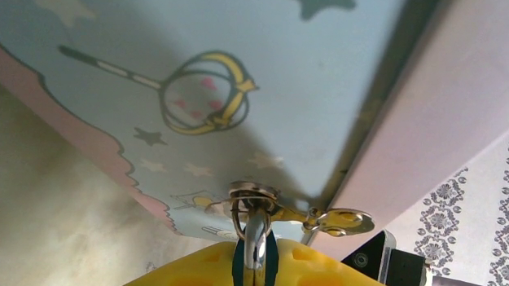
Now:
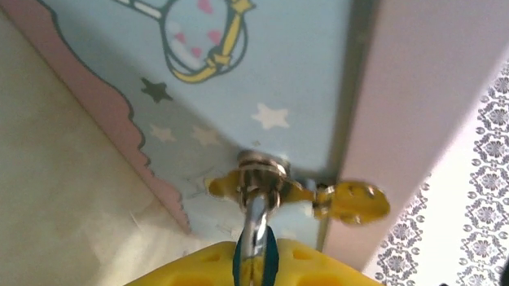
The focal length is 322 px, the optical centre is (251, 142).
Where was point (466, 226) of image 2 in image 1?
hidden
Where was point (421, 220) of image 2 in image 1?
hidden
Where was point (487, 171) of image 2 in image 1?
[436, 211]
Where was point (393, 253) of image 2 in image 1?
hidden
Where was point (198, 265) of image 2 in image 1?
on the gripper
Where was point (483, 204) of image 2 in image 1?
[430, 241]
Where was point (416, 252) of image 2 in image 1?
hidden
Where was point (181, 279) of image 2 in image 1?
on the gripper
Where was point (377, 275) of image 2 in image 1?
out of view
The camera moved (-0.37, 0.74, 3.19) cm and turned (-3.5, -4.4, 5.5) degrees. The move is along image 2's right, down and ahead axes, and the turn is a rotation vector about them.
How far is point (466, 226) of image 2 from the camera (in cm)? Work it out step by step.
Match in image 1: hidden, so can't triangulate
Depth ~ 57.0 cm
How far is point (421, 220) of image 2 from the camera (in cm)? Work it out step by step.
Match in image 1: hidden, so can't triangulate
Depth ~ 58.8 cm
